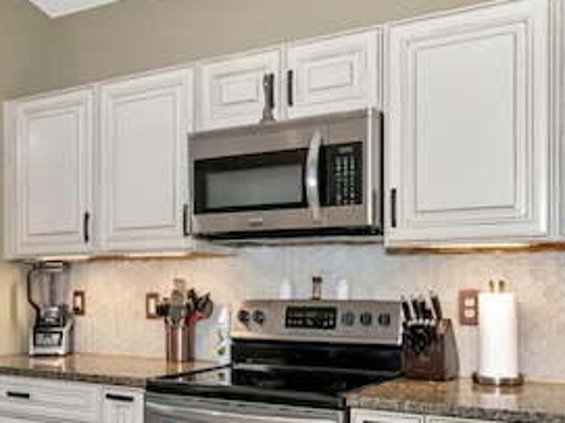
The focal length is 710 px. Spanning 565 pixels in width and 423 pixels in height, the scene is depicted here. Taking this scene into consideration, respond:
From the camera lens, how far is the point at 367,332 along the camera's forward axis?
2740mm

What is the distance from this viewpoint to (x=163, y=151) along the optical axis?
9.98 feet

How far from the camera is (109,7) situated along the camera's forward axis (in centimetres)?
375

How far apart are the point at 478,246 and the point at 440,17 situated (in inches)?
31.0

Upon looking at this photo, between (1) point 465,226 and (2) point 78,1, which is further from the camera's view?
(2) point 78,1

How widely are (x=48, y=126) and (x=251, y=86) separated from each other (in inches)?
44.1

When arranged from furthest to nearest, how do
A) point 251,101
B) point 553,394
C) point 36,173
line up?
1. point 36,173
2. point 251,101
3. point 553,394

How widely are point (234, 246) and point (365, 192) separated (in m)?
0.81

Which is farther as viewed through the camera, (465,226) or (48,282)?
(48,282)

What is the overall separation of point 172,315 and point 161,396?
2.36 ft

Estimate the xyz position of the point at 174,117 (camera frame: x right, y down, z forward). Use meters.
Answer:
(-0.46, -0.38, 3.03)

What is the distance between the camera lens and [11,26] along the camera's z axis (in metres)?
3.69

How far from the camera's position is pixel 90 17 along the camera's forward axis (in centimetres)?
382

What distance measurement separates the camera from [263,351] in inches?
117

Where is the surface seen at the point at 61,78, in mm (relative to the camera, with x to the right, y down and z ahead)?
(-1190, -704, 3886)

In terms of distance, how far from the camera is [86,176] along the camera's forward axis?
3248 mm

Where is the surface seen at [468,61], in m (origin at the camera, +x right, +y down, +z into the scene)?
(0.61, -0.48, 2.47)

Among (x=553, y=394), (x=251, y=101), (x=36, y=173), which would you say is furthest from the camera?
(x=36, y=173)

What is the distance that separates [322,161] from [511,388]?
3.36ft

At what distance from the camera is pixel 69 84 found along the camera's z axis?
3838 millimetres

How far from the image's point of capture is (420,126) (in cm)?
253

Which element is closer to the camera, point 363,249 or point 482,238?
point 482,238

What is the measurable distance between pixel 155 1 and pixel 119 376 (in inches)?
74.9
